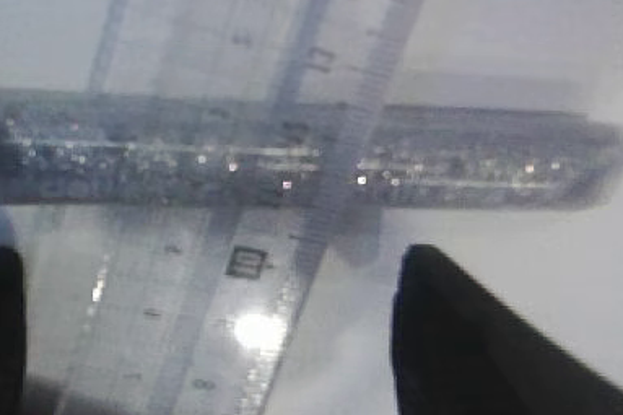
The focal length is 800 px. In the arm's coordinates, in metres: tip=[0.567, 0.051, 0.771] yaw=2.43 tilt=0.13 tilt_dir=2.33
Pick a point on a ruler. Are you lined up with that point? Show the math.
Ruler: pixel (269, 137)
Spot straight below the gripper: (211, 303)
Offset right in the image ≈ 0.008 m
Offset up in the image ≈ 0.028 m
Image right, in the arm's axes = (cos(yaw), sin(yaw)) = (cos(2.43), sin(2.43)) = (-0.757, 0.653)
Image up, in the arm's axes = (-sin(yaw), cos(yaw)) = (-0.653, -0.757)
Move = offset right × image right + offset up × image up = 0.008 × (-0.757, 0.653) + 0.028 × (-0.653, -0.757) = (-0.024, -0.016) m
Goal = tip + move = (0.567, 0.051) + (-0.024, -0.016) = (0.543, 0.035) m
Distance to move = √((-0.024)² + (-0.016)²) = 0.029 m
Lined up (within 0.02 m)? 0.029 ≥ 0.02, so no
